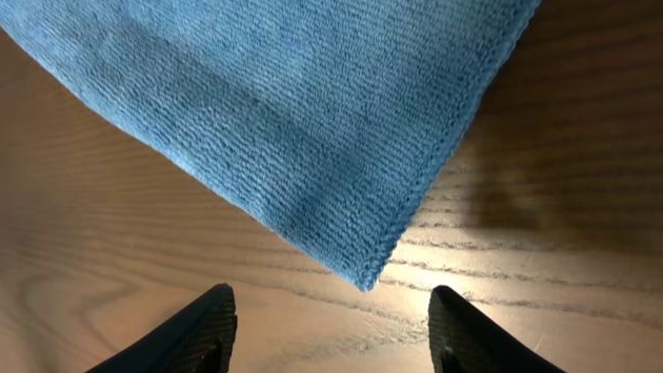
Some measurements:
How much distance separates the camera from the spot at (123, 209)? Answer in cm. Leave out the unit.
20.4
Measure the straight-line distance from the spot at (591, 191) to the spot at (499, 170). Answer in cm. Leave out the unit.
2.4
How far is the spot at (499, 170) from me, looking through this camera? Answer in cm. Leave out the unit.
10.3
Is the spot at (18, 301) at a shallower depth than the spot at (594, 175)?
no
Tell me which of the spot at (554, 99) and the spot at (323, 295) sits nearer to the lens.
spot at (554, 99)
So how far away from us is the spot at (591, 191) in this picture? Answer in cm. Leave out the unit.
9.3
